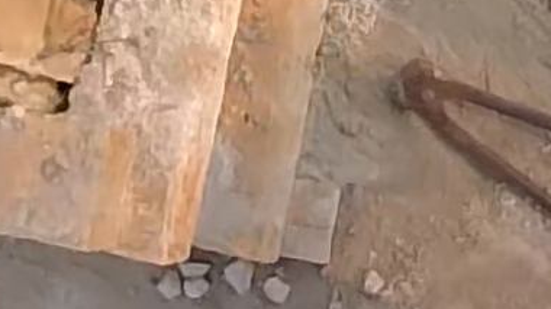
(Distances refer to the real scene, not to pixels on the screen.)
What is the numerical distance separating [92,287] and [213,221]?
0.15m

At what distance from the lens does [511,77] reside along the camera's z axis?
2.156 feet

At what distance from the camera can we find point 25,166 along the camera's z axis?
0.42 metres

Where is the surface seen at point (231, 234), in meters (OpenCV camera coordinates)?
(-0.029, 0.052, 0.623)

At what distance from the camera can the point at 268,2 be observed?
2.060 feet

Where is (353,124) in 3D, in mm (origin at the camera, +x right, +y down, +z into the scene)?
(55, -22, 677)

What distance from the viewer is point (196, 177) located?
45.7cm

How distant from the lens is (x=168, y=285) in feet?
2.31

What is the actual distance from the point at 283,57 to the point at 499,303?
8.90 inches

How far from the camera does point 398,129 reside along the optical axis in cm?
66.9

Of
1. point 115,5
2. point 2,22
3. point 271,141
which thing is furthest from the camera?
point 271,141

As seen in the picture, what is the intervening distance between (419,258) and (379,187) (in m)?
0.06

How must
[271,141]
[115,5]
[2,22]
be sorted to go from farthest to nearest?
[271,141], [115,5], [2,22]

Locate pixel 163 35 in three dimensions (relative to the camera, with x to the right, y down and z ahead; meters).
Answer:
(-0.051, -0.054, 0.443)

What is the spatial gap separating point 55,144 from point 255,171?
22.8 cm

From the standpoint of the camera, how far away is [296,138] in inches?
25.47

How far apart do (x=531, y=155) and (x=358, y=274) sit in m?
0.15

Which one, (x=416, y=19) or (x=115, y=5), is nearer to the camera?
(x=115, y=5)

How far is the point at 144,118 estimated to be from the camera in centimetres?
44.2

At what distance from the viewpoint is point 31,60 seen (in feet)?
1.34

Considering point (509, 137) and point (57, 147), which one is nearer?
point (57, 147)

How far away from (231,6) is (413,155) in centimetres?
25.3

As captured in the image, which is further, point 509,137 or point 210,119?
point 509,137
